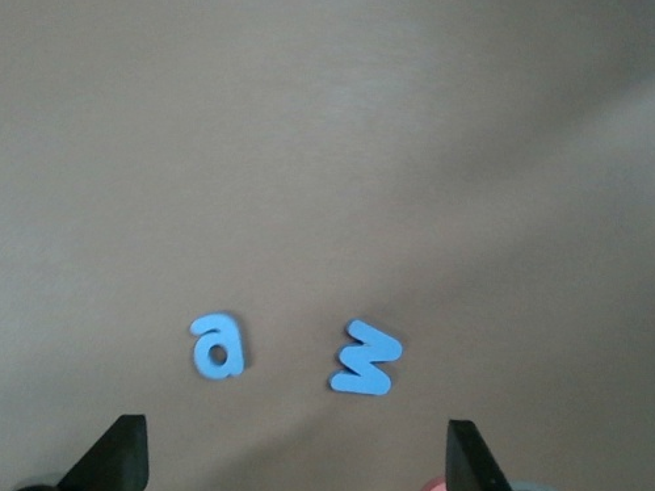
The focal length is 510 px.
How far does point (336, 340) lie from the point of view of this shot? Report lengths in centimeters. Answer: Looks like 27.0 centimeters.
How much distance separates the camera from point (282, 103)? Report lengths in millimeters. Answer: Roughly 263 millimeters from the viewpoint.
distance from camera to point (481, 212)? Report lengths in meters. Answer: The camera is 0.278 meters from point (481, 212).
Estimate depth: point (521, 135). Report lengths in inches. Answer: Roughly 11.0 inches.
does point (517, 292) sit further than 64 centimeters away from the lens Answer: No
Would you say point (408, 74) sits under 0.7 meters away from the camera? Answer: Yes
